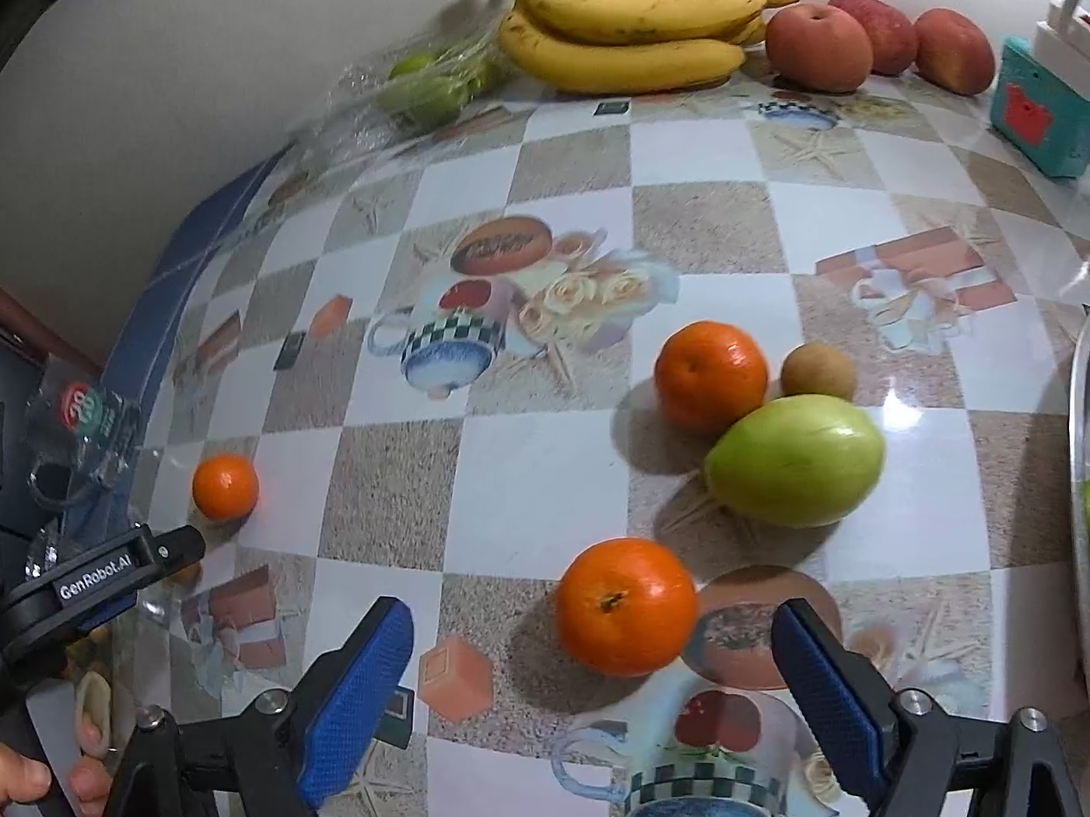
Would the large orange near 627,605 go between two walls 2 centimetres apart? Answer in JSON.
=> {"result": false}
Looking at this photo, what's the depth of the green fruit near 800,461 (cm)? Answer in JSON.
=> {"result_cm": 11.8}
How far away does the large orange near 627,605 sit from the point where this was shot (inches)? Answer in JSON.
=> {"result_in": 4.6}
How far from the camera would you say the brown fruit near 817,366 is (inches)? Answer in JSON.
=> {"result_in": 5.4}
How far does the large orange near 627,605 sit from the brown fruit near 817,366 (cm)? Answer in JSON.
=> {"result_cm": 9.5}
